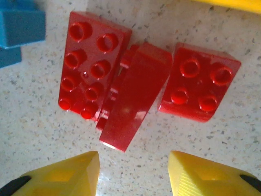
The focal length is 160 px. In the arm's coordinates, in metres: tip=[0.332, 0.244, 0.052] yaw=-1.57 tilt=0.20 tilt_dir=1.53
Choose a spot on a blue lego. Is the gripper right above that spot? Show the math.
Blue lego: at (20, 28)
Spot straight below the gripper: (143, 121)
Gap right in the picture: about -0.068 m
Gap up in the picture: about 0.070 m
Picture right, in the arm's axes = (cos(yaw), sin(yaw)) = (cos(-1.57), sin(-1.57)) = (0.001, -1.000)
Picture up, in the arm's axes = (-sin(yaw), cos(yaw)) = (1.000, 0.001)
Move = gap right * picture right + gap up * picture up = -0.068 * (0.001, -1.000) + 0.070 * (1.000, 0.001) = (0.070, 0.068) m
Target = tip + move = (0.332, 0.244) + (0.070, 0.068) = (0.402, 0.312) m
Length of the move = sqrt(0.070^2 + 0.068^2) = 0.098 m
Lined up (within 0.02 m)? 0.098 >= 0.02, so no
